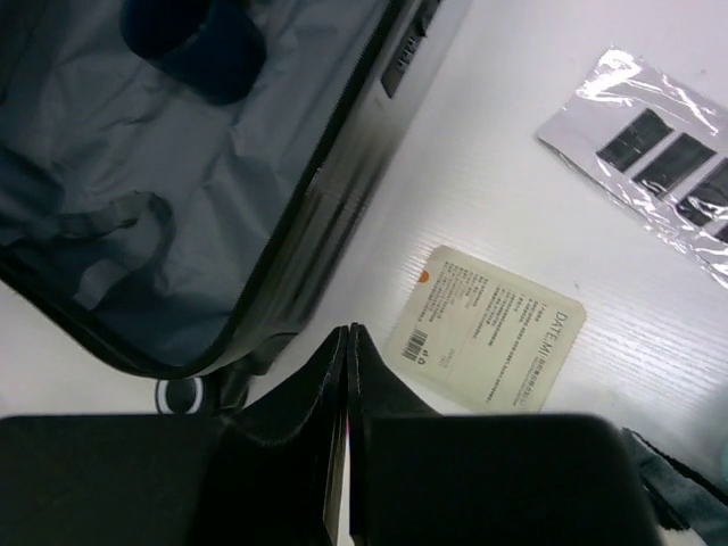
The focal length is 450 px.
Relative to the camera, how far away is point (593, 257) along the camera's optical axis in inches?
11.93

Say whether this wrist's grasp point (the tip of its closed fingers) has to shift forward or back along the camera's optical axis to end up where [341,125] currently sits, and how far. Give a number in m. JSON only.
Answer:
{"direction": "forward", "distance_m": 0.096}

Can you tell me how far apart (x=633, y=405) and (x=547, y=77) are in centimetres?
23.5

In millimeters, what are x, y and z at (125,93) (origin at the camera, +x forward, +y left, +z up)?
(434, 235, 178)

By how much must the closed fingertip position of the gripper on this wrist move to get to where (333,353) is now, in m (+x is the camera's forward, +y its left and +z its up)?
(-0.035, 0.003, 0.000)

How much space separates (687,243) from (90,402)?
0.517 m

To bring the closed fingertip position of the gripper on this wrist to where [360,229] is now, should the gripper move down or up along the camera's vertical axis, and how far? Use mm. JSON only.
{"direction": "up", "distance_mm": 56}

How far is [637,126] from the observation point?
0.304m

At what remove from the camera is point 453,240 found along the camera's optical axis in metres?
0.333

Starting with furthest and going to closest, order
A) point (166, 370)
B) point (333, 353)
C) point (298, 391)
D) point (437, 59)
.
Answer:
point (437, 59) > point (166, 370) > point (333, 353) > point (298, 391)

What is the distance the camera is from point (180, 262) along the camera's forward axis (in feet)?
1.211

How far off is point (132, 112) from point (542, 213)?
1.266ft

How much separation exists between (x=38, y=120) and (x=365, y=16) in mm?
353

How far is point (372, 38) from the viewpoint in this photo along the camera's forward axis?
0.803ft

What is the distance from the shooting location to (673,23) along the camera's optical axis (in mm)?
306

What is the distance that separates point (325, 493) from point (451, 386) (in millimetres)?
263

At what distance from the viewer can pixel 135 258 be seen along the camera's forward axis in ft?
1.244

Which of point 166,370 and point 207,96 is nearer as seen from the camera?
point 166,370

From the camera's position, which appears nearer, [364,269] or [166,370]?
[166,370]

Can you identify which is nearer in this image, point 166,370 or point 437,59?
point 166,370

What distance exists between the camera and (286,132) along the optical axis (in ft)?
1.231

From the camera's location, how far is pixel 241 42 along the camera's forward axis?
0.364m

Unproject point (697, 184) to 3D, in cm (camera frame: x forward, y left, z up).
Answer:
(28.8, -21.5, 5.9)

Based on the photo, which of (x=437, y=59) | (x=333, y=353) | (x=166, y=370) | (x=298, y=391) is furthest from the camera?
(x=437, y=59)

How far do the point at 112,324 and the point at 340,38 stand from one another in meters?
0.284

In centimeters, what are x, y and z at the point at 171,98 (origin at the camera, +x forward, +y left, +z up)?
(42.9, 18.8, 17.1)

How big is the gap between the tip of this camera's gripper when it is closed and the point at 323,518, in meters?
0.082
